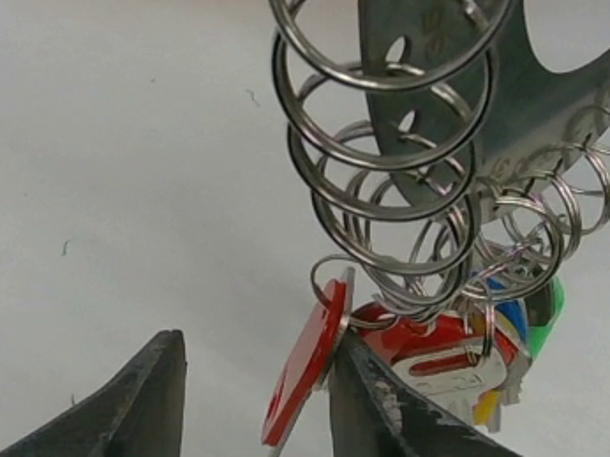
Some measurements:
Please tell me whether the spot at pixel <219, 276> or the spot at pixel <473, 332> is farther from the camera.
The farther one is the spot at pixel <219, 276>.
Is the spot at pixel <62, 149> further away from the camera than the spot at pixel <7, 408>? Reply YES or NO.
YES
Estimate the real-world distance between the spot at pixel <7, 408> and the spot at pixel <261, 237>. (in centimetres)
Roughly 13.0 cm in a straight line.
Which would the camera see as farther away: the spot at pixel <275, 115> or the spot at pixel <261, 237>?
The spot at pixel <275, 115>, by depth.
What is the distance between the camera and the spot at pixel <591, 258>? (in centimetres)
31.9 cm or so.
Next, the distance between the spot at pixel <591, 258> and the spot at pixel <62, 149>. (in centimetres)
They're about 26.2 cm apart.
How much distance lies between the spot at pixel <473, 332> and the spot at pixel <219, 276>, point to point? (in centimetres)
Somewhere around 17.2 cm.
